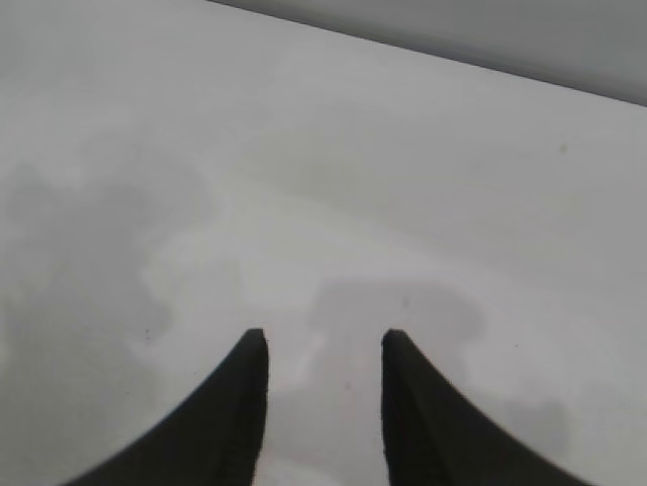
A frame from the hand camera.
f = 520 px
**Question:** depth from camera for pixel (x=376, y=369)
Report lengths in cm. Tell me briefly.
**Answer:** The depth is 28.0cm.

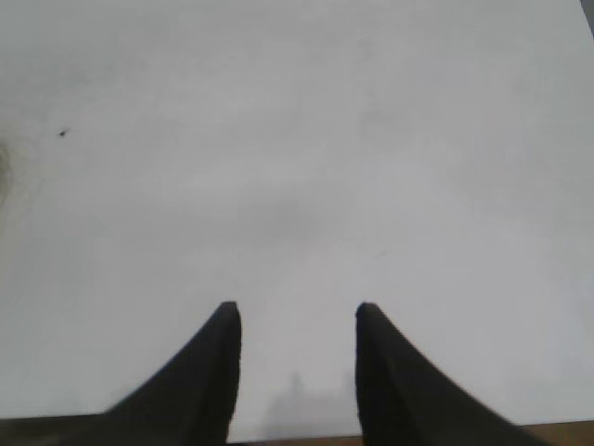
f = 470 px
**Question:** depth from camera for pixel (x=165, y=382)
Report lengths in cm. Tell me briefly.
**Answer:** The depth is 8.2cm.

